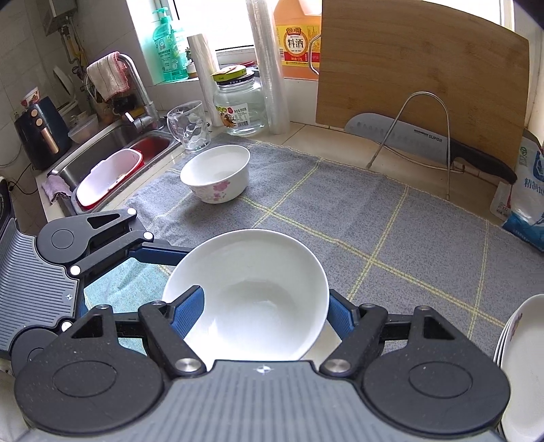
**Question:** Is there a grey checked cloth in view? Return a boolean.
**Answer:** True

